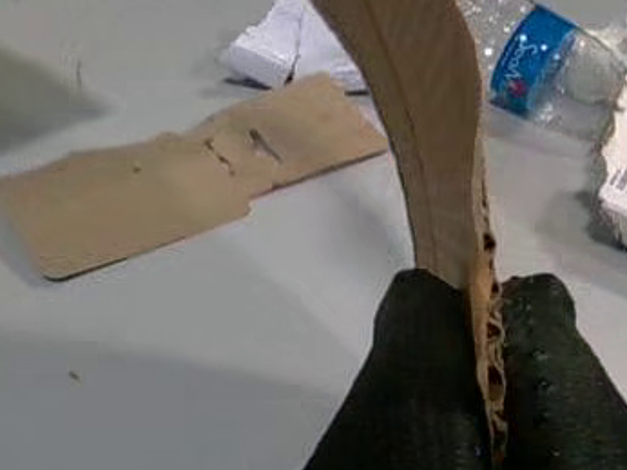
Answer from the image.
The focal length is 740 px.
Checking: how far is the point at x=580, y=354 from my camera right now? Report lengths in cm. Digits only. 7.0
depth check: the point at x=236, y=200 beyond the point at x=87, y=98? nope
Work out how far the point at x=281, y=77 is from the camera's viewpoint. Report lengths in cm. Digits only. 34.9
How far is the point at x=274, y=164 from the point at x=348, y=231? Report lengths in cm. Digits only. 4.8
